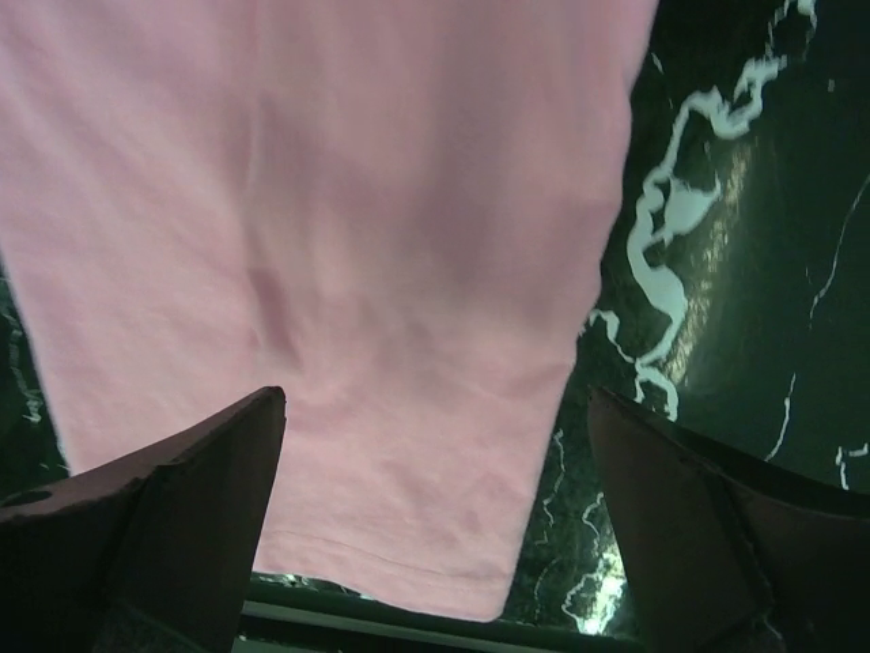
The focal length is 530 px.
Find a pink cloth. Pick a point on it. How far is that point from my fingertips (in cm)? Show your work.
Where the fingertips would meet: pixel (434, 402), depth ≈ 14.9 cm
Pink cloth: pixel (348, 204), depth ≈ 17.1 cm
Forward = object depth − fingertip depth = 17.1 − 14.9 = 2.2 cm
Right of the fingertips ≈ -2.8 cm
Down from the fingertips ≈ -6.0 cm
Total distance = √(forward² + right² + down²) = √(2.2² + (-2.8)² + (-6.0)²) = 7.0 cm
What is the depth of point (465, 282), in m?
0.179
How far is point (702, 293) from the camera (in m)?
0.177
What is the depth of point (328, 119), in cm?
16.1
